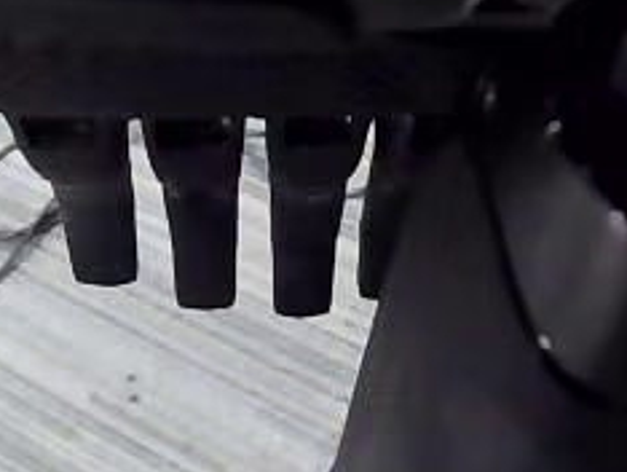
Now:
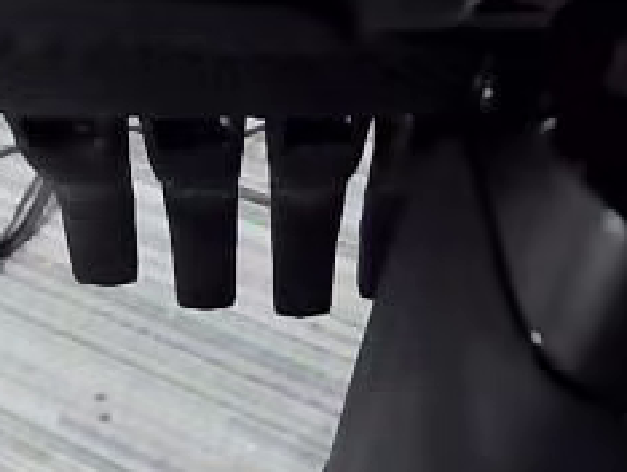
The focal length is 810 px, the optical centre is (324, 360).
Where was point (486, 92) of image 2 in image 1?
on the gripper
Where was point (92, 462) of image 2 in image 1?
[118, 442]
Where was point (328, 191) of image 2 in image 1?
on the gripper
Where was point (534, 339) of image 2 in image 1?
on the gripper
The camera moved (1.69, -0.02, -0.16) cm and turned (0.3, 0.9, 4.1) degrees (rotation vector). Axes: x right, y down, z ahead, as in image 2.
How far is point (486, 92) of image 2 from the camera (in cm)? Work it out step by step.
Same point in image 1: it moves with the camera, so can't triangulate
Depth ≈ 7.1 cm
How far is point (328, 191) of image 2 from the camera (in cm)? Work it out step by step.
Same point in image 1: it moves with the camera, so can't triangulate
Depth ≈ 13.9 cm
